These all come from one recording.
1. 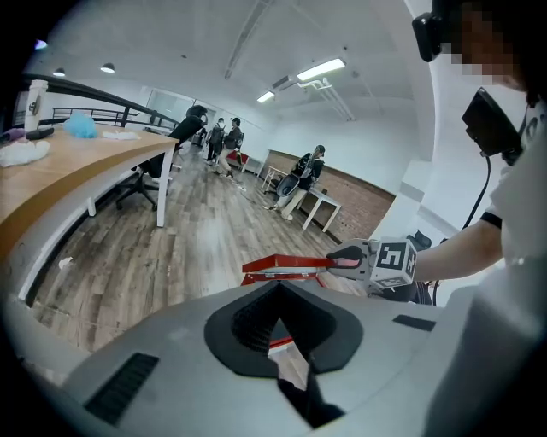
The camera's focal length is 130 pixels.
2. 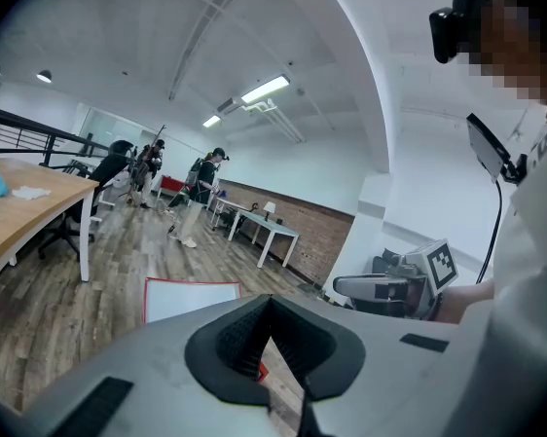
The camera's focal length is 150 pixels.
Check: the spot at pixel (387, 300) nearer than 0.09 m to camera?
Nope
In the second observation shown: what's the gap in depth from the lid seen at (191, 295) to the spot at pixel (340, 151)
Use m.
2.23
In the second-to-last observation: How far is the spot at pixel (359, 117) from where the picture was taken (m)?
2.34
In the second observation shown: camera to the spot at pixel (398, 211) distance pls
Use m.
1.79
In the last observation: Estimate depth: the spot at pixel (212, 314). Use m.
0.07
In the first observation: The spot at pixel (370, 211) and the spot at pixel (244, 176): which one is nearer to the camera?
spot at pixel (370, 211)
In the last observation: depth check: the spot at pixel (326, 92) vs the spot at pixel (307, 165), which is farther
spot at pixel (307, 165)
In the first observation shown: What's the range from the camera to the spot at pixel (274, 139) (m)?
5.24
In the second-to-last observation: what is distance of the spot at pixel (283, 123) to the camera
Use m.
4.89
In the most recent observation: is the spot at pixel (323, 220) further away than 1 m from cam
Yep
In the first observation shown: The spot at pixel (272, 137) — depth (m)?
5.35
